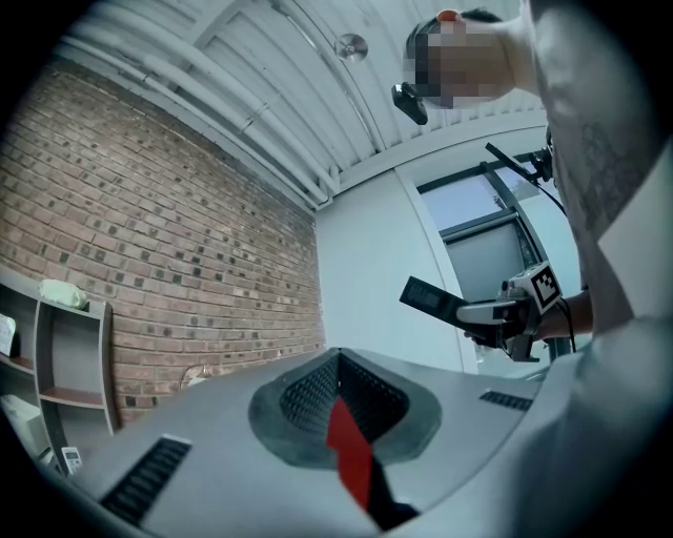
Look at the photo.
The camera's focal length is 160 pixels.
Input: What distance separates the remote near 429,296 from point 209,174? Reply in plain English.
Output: I get 4.3 feet.
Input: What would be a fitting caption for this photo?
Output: A person with a hand-held gripper works at a grey table in a room with a brick wall.
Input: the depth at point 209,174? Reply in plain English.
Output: Somewhere near 2.6 feet.
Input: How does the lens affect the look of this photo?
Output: The wide fisheye lens bends straight lines and leaves the corners dark.
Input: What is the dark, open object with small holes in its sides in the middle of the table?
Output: It is a basket with perforated sides.
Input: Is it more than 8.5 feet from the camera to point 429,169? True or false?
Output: false
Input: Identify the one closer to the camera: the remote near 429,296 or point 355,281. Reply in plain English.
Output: The remote near 429,296 is nearer.
